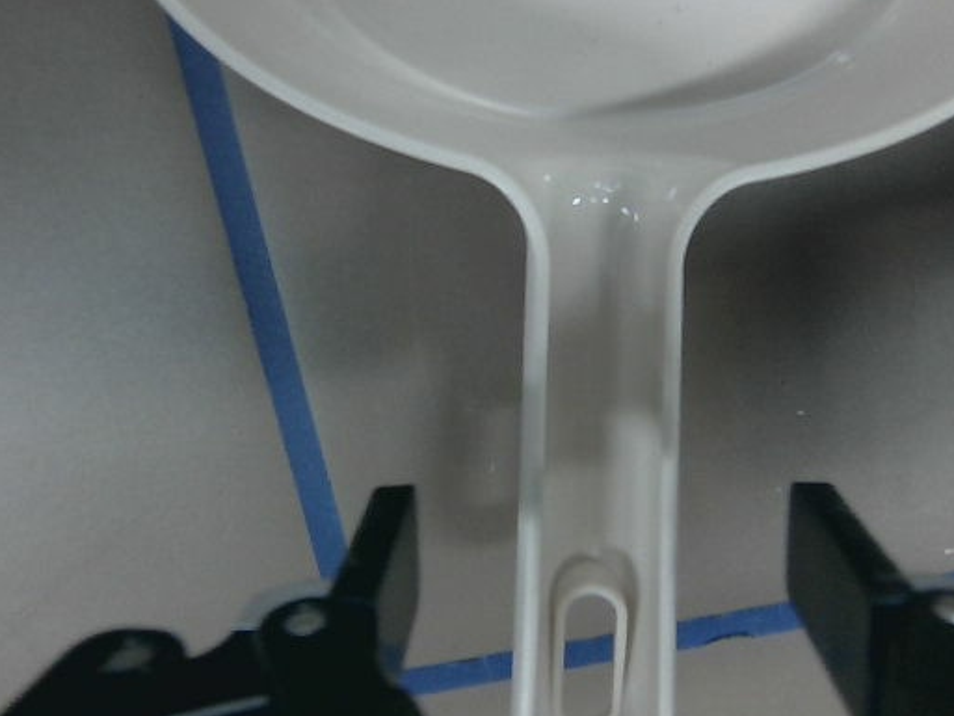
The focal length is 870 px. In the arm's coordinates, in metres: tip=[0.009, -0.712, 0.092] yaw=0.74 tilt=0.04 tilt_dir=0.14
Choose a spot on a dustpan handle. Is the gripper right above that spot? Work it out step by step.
Dustpan handle: at (605, 421)
Going straight down, the gripper lands at: (600, 482)
Gap right in the picture ≈ 0.001 m
Gap up in the picture ≈ 0.011 m
Picture right, in the arm's axes = (cos(yaw), sin(yaw)) = (cos(0.74), sin(0.74)) = (0.738, 0.674)
Picture up, in the arm's axes = (-sin(yaw), cos(yaw)) = (-0.674, 0.738)
Move = gap right × picture right + gap up × picture up = 0.001 × (0.738, 0.674) + 0.011 × (-0.674, 0.738) = (-0.007, 0.009) m
Target = tip + move = (0.009, -0.712) + (-0.007, 0.009) = (0.002, -0.703) m
Distance to move = √((-0.007)² + 0.009²) = 0.011 m
Lined up (within 0.02 m)? 0.011 < 0.02, so yes
